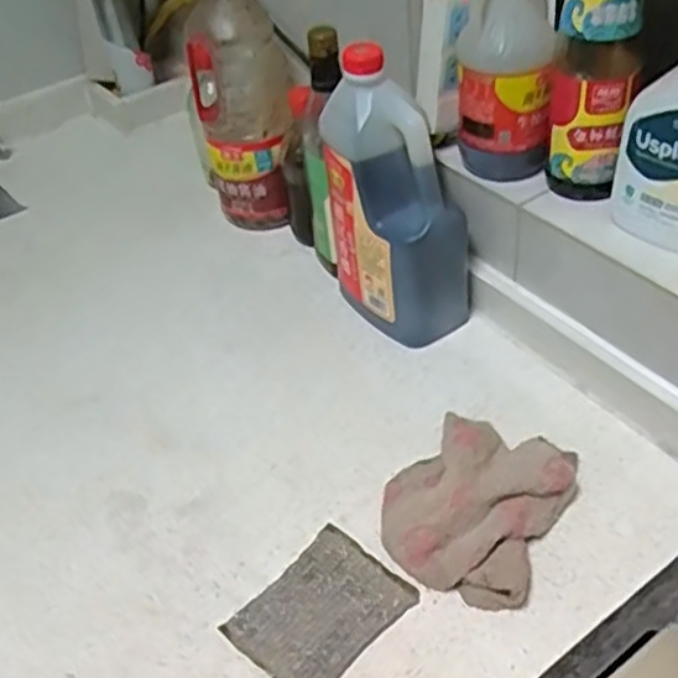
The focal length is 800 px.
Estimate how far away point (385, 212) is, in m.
0.697
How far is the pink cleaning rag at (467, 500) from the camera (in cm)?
62.9
